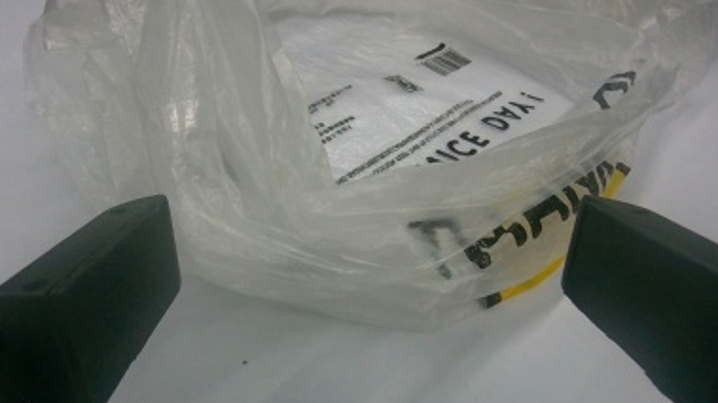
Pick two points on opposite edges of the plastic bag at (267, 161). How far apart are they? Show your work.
Physical size ≈ 25.4 cm
Endpoints: (63, 161), (629, 161)
Apparent size = 629 - 63 = 566 px
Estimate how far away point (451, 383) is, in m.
0.137
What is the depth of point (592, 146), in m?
0.153
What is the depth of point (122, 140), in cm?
15.5
